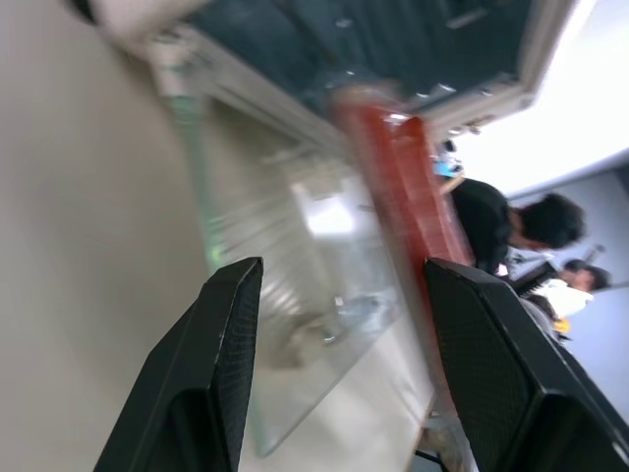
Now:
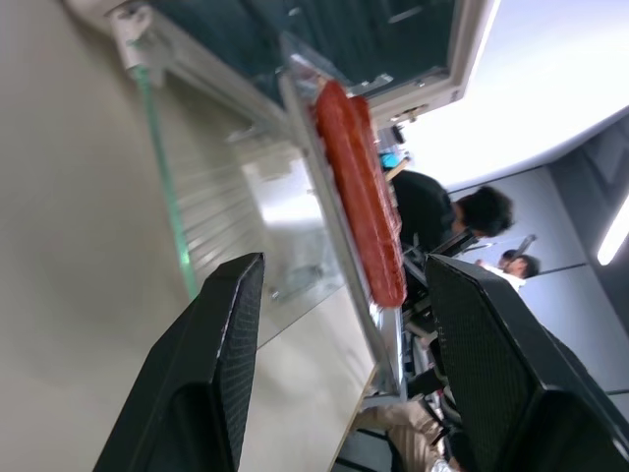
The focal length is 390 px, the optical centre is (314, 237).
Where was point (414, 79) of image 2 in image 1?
[477, 88]
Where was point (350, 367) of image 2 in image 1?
[407, 404]
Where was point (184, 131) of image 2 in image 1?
[229, 158]
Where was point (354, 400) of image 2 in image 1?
[411, 439]
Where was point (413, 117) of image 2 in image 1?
[476, 129]
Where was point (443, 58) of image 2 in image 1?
[512, 63]
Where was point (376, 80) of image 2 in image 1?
[435, 91]
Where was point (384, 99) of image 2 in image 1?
[444, 112]
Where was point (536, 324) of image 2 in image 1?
on the gripper
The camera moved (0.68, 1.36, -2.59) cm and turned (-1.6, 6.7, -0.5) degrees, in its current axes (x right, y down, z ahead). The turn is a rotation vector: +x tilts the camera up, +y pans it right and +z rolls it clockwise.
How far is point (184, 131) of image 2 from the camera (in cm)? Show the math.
Match in image 1: (229, 158)
Lens distortion: small
With the camera's turn undone = (229, 158) rotated by (1.6, -6.7, 0.5) degrees = (180, 143)
Shift in y = 143 - 131 = 12 px
Pixels from centre = 143 - 237 = -94 px
Depth = (focal length * move down - pixels from centre * move ahead) / shift = (390 * 1.36 - (-94) * (-2.59)) / 12 = (530.4 - 243.46) / 12 = 286.94 / 12 = 23.9 cm
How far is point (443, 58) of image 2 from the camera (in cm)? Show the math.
Match in image 1: (512, 63)
Lens distortion: small
With the camera's turn undone = (512, 63) rotated by (1.6, -6.7, 0.5) degrees = (461, 60)
Shift in x = 461 - 443 = 18 px
Pixels from centre = 461 - 314 = 147 px
Depth = (focal length * move right - pixels from centre * move ahead) / shift = (390 * 0.68 - 147 * (-2.59)) / 18 = (265.2 - (-380.73)) / 18 = 645.93 / 18 = 35.9 cm
